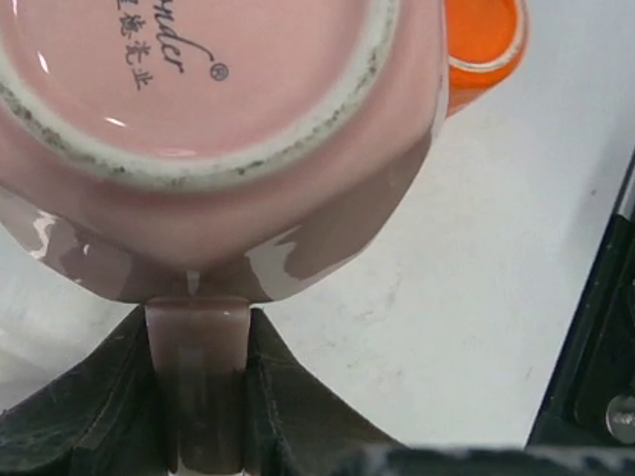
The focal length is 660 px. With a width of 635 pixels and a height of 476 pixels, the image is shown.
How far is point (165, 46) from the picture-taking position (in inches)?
2.83

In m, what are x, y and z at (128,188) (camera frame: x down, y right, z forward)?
(-0.005, -0.021, 0.071)

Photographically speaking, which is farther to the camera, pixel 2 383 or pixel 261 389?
pixel 2 383

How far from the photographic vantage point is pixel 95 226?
0.244 ft

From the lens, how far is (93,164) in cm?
6.8

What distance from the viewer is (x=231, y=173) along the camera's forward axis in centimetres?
7.3

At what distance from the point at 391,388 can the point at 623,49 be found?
30.7 centimetres

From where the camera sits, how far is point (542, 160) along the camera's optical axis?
1.495ft

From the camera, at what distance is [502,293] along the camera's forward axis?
42.3cm

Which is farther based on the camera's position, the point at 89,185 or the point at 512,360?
the point at 512,360

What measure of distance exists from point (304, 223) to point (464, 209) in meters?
0.351

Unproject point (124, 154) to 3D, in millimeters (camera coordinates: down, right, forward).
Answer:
(-9, -21, 69)

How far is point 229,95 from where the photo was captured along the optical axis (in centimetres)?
7.3

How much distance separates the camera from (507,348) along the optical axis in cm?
41.7

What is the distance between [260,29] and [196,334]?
0.048 metres

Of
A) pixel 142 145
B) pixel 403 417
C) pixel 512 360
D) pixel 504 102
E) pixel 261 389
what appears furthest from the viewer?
pixel 504 102

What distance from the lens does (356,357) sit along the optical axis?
0.374 meters

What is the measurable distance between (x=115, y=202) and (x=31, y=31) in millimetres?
21

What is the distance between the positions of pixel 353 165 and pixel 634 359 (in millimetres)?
423

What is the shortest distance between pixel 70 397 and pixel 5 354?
0.242 m

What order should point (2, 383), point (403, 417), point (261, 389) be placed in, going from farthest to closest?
point (403, 417) → point (2, 383) → point (261, 389)

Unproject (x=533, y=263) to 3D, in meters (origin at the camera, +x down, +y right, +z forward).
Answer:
(0.016, 0.134, 0.438)

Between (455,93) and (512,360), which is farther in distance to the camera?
(512,360)
